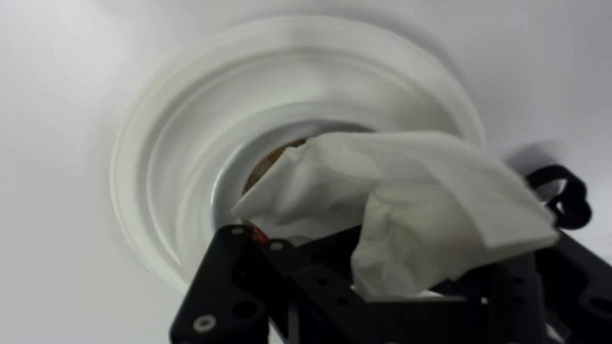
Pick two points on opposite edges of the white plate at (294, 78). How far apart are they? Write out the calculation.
Physical size ~ 14.0 cm
Opposite edges: (114, 205), (427, 52)
Apparent size = sqrt((427 - 114)**2 + (205 - 52)**2) = 348 px
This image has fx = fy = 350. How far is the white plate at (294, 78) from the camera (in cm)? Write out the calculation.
Distance = focal length * physical size / apparent size = 350 * 14.0 / 348 = 14.1 cm
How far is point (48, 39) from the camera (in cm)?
12.2
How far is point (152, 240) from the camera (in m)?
0.16
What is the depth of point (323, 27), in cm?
12.0
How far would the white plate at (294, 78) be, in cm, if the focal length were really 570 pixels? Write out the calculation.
Distance = focal length * physical size / apparent size = 570 * 14.0 / 348 = 22.9 cm
